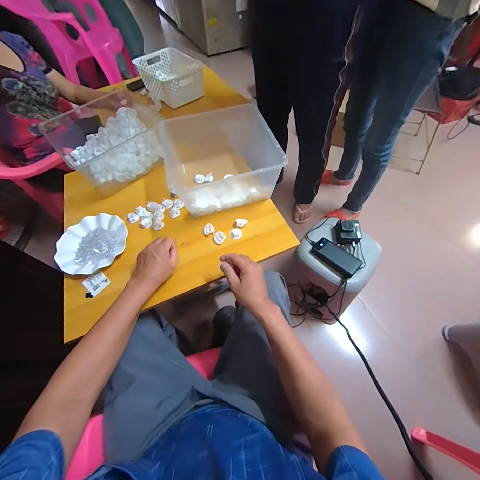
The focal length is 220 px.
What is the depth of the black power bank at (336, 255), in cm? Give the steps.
Edges: (312, 243), (356, 271)
True span ≈ 18.1 cm
Span in pixels = √((356 - 312)² + (271 - 243)²) = 52 px
Distance = focal length × true span / span in pixels = 220 × 18.1 / 52 = 76.6 cm
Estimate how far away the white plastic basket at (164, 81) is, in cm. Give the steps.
Edges: (134, 65), (203, 65)
True span ≈ 31.1 cm
Span in pixels = 203 - 134 = 69 px
Distance = focal length × true span / span in pixels = 220 × 31.1 / 69 = 99.2 cm
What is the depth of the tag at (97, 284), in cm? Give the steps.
Edges: (87, 294), (107, 277)
True span ≈ 6.6 cm
Span in pixels = √((107 - 87)² + (294 - 277)²) = 26 px
Distance = focal length × true span / span in pixels = 220 × 6.6 / 26 = 55.8 cm
